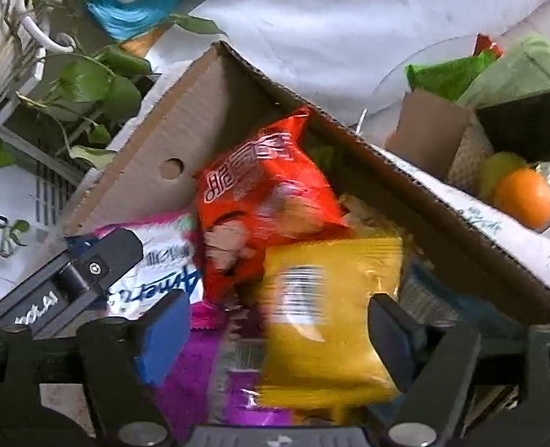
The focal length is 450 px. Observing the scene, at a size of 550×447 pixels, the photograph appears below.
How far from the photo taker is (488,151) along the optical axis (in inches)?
18.76

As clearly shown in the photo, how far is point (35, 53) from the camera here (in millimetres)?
382

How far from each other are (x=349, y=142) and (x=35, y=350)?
214mm

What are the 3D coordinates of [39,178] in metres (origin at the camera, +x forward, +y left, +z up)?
(0.726, 0.414, 0.073)

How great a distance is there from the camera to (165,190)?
0.36 meters

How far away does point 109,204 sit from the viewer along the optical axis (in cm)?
33.9

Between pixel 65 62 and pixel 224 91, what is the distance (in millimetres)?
209

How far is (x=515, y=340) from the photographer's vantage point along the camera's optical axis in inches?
3.26

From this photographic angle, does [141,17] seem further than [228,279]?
Yes

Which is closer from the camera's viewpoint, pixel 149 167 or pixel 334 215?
pixel 334 215

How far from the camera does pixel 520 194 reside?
37.9 cm

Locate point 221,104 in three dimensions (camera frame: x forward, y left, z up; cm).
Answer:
(34.3, 4.2, 9.1)

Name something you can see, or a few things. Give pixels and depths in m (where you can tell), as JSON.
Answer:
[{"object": "red bag", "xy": [267, 199], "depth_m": 0.247}, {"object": "yellow bag", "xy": [329, 322]}, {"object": "glass bowl", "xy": [390, 95]}]

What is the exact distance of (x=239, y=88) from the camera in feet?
1.12

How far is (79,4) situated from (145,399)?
1.532ft

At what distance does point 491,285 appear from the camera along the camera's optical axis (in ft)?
0.67

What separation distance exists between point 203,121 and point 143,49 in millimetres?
193
